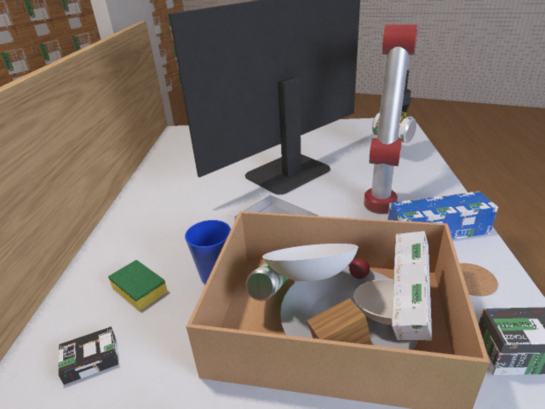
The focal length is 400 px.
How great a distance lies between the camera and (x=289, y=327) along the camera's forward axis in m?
0.683

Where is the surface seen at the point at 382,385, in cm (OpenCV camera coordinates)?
(15.4, 25.2, 55.6)

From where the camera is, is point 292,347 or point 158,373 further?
point 158,373

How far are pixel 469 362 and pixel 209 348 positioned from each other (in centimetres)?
35.0

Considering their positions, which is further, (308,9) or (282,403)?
(308,9)

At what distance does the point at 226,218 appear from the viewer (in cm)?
101.2

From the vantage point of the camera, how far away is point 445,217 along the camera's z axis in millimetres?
854

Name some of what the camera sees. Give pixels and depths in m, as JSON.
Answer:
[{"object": "can", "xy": [264, 283], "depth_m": 0.668}, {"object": "cup", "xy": [206, 238], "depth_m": 0.826}, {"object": "box", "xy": [411, 288], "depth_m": 0.616}]

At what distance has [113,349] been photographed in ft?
2.154

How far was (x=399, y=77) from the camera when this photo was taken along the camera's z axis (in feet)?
2.904

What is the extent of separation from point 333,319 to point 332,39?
2.663 ft

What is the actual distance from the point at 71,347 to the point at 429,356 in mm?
561

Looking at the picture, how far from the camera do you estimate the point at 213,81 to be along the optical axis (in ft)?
2.974

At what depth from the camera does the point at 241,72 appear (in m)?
0.949

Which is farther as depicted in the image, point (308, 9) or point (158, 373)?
point (308, 9)

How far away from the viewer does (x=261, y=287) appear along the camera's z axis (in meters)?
0.669

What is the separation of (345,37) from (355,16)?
0.065m

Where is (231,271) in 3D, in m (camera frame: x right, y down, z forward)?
(-0.079, 0.127, 0.759)
